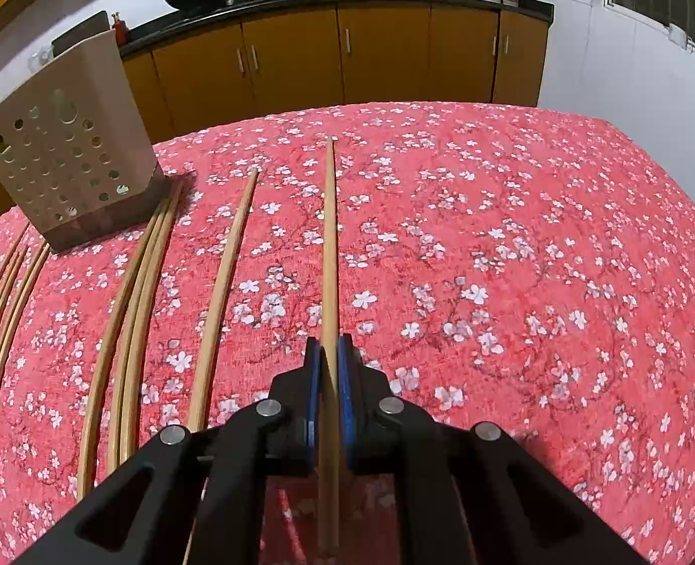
distance camera to the surface at 105,336 (centimetres) = 12.9
distant one of the surface at 426,105, the surface at 480,375 = surface at 426,105
distance camera to the surface at 568,333 (centimetres) = 12.7
